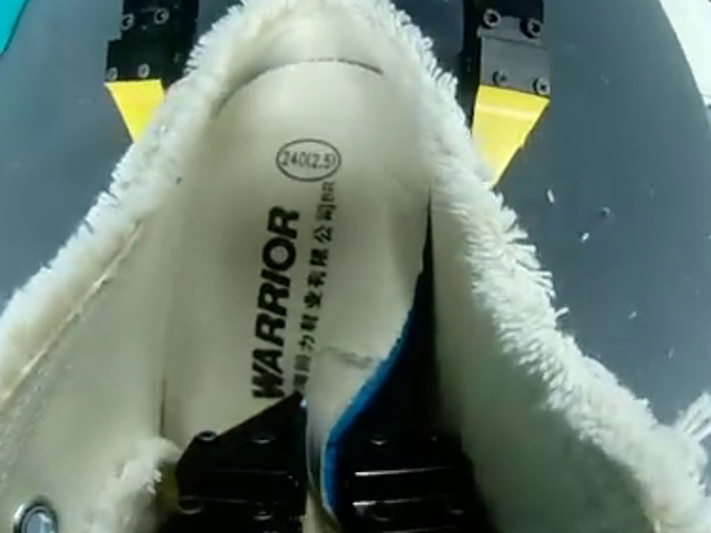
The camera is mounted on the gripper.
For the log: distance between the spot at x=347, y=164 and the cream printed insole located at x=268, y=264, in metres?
0.035 metres
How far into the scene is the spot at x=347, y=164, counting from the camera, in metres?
0.107 metres
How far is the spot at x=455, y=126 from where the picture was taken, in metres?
0.074 metres
